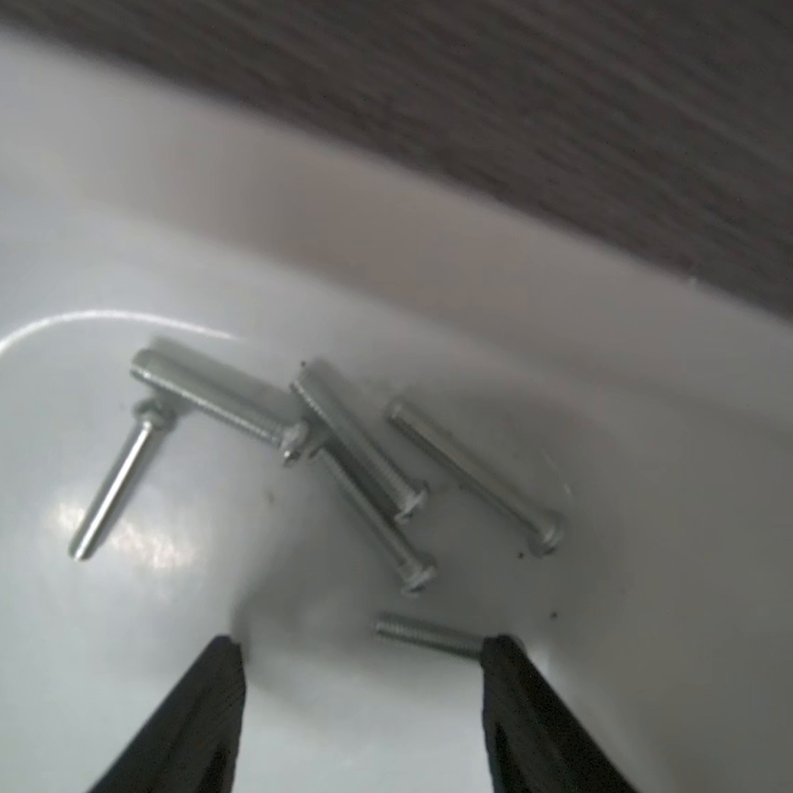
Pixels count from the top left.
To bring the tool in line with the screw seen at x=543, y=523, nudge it right.
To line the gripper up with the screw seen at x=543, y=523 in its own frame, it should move 0.035 m to the right and 0.022 m up.
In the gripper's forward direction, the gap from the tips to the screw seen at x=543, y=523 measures 0.013 m.
